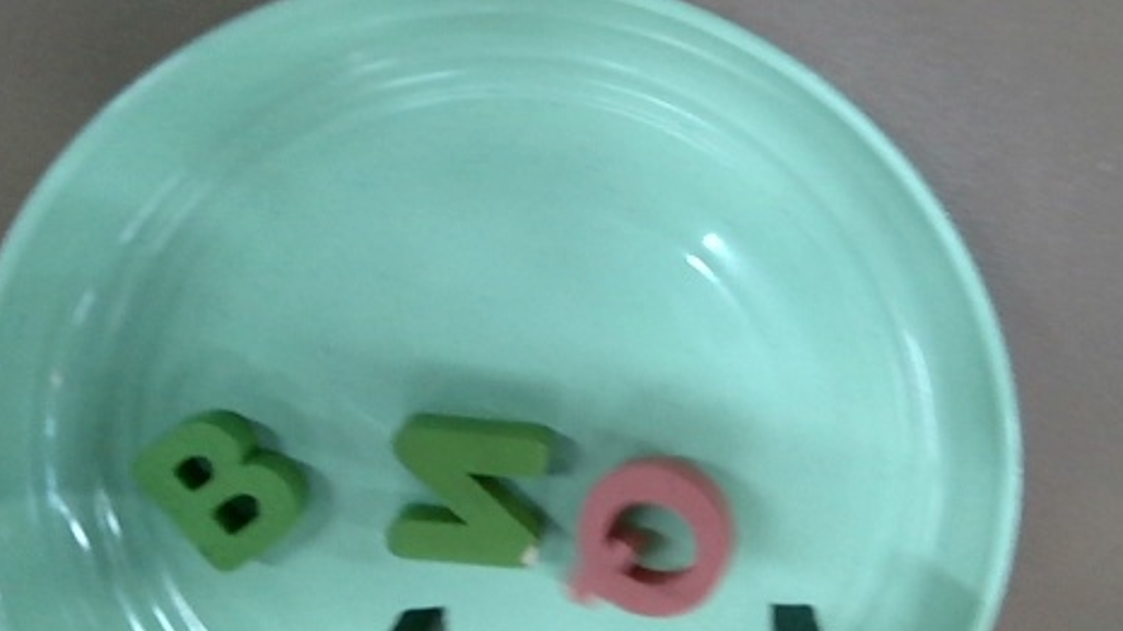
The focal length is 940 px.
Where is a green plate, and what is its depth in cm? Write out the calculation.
Position in the image: (495, 191)
Edges: (8, 240), (994, 610)
Span in pixels = sqrt((994 - 8)^2 + (610 - 240)^2) = 1053 px
True span ≈ 19.3 cm
Distance from the camera = focal length * true span / span in pixels = 940 * 19.3 / 1053 = 17.2 cm
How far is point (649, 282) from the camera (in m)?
0.18
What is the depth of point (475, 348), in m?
0.19
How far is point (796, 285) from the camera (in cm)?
18.3
